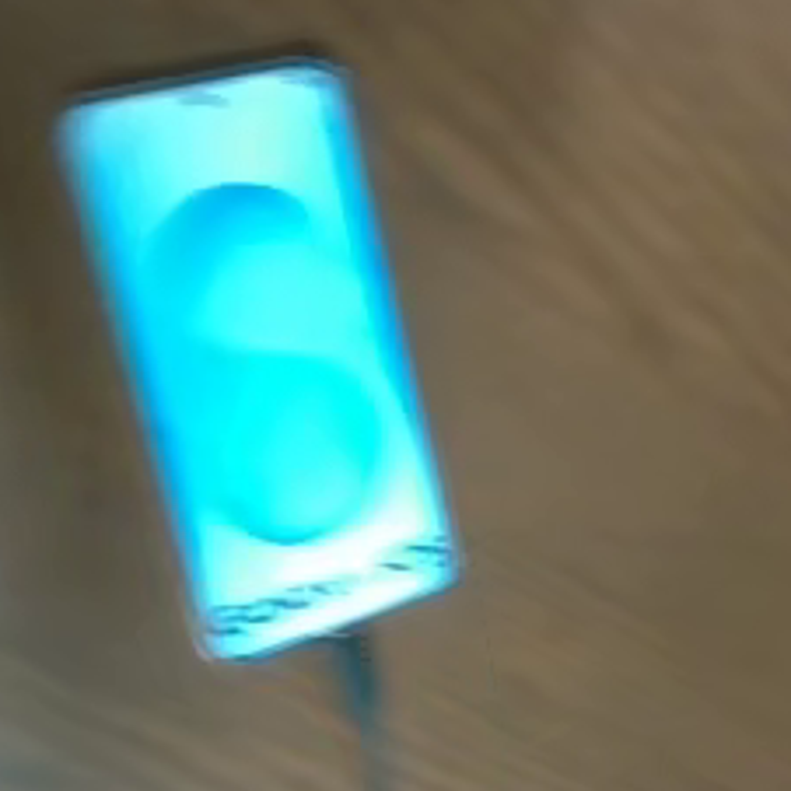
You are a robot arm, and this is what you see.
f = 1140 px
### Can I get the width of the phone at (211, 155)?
About 7.0 cm, judging by the image.

